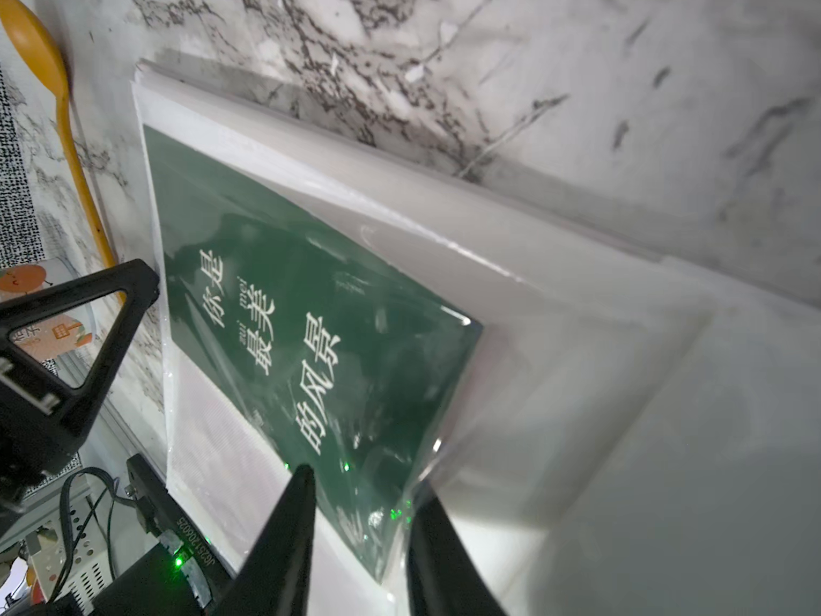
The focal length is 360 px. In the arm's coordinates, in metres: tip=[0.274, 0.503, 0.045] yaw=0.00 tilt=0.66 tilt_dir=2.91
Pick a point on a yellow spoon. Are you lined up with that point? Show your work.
Yellow spoon: pixel (27, 33)
Where the gripper would land if it went straight down: (391, 454)
Offset right in the picture ≈ -0.222 m
Offset up in the picture ≈ 0.132 m
Picture right, in the arm's axes = (cos(yaw), sin(yaw)) = (cos(0.00), sin(0.00)) = (1.000, 0.000)
Picture up, in the arm's axes = (-sin(yaw), cos(yaw)) = (0.000, 1.000)
Move = offset right · picture right + offset up · picture up = -0.222 · (1.000, 0.000) + 0.132 · (0.000, 1.000) = (-0.222, 0.132) m
Goal = tip + move = (0.274, 0.503) + (-0.222, 0.132) = (0.052, 0.635) m
Length of the move = √((-0.222)² + 0.132²) = 0.258 m
Lined up (within 0.02 m)? 0.258 ≥ 0.02, so no
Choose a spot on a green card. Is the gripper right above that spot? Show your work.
Green card: pixel (327, 344)
Where the gripper would land if it went straight down: (391, 454)
Offset right in the picture ≈ -0.024 m
Offset up in the picture ≈ 0.027 m
Picture right, in the arm's axes = (cos(yaw), sin(yaw)) = (cos(0.00), sin(0.00)) = (1.000, 0.000)
Picture up, in the arm's axes = (-sin(yaw), cos(yaw)) = (0.000, 1.000)
Move = offset right · picture right + offset up · picture up = -0.024 · (1.000, 0.000) + 0.027 · (0.000, 1.000) = (-0.024, 0.027) m
Goal = tip + move = (0.274, 0.503) + (-0.024, 0.027) = (0.250, 0.530) m
Length of the move = √((-0.024)² + 0.027²) = 0.036 m
Lined up (within 0.02 m)? 0.036 ≥ 0.02, so no
